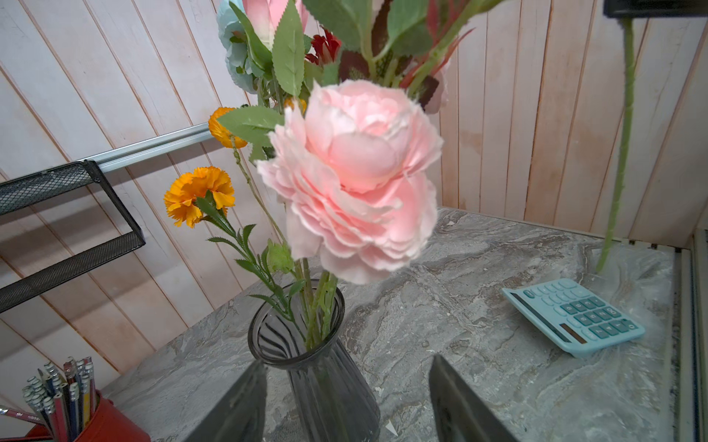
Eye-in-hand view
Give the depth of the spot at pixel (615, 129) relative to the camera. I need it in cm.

49.1cm

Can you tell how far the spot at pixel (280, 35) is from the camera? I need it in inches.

5.6in

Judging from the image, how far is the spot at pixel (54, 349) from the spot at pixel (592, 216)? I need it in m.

1.129m

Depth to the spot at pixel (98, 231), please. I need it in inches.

18.2in

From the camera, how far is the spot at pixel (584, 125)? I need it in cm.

52.0cm

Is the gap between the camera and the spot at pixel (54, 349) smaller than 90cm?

Yes

